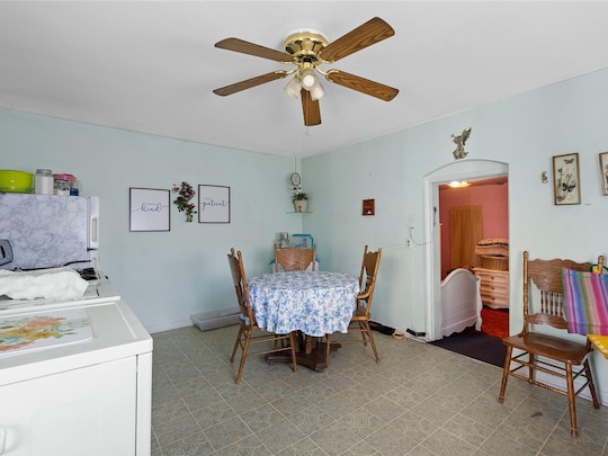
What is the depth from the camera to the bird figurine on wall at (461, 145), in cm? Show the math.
Edges: (463, 129), (463, 158)
Physical span across the view ≈ 29.1 cm
Apparent span = 158 - 129 = 29 px
Focal length ≈ 310 px
Distance = focal length * physical span / apparent span = 310 * 29.1 / 29 = 311.1 cm
